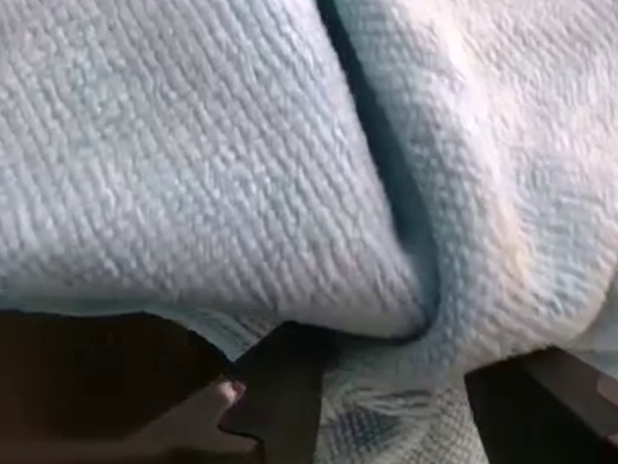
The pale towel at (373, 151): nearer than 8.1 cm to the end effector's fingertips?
Yes.
